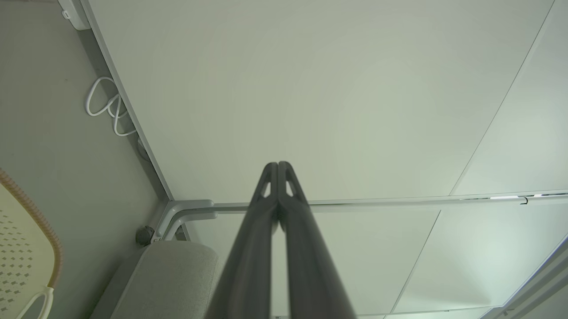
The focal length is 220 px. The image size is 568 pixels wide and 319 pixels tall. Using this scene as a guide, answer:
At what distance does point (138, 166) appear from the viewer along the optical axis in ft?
2.675

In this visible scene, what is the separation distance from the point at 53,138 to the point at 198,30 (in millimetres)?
444

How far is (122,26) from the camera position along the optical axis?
0.547 metres

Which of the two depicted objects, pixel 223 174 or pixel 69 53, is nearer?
pixel 69 53

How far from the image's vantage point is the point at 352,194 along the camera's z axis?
852mm

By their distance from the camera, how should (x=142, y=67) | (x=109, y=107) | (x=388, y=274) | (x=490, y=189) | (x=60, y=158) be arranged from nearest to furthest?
(x=60, y=158) < (x=142, y=67) < (x=109, y=107) < (x=490, y=189) < (x=388, y=274)

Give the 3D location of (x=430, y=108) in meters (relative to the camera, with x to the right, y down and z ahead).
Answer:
(0.439, -0.130, 0.646)

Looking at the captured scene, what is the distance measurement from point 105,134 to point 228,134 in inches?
14.89

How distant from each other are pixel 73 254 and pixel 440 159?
1136 mm

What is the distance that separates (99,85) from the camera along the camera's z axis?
64.6 cm

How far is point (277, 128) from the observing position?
2.352 feet

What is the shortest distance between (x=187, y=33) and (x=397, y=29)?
53.9cm

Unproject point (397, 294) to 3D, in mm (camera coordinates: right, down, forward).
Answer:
(667, 845, 1248)

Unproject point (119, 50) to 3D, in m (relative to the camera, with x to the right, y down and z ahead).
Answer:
(-0.452, -0.280, 0.579)

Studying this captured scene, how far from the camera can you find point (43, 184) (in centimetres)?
46.8

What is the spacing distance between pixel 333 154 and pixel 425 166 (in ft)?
1.093

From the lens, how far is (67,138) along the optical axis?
0.537 metres

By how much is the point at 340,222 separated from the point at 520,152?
0.683 m

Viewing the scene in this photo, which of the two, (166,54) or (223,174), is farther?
(223,174)

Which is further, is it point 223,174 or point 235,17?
point 223,174

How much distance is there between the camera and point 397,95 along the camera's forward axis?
630mm

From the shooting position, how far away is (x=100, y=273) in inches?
23.84

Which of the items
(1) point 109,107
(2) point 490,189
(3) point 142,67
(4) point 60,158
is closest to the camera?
(4) point 60,158
